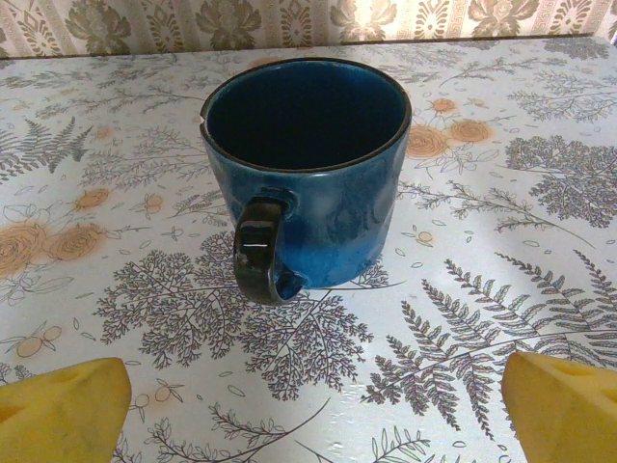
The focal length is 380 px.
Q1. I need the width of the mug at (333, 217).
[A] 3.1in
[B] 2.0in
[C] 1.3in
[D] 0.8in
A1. [A]

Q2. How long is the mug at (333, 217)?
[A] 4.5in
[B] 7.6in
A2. [A]

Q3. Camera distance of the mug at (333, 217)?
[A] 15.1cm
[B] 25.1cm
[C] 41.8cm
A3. [A]

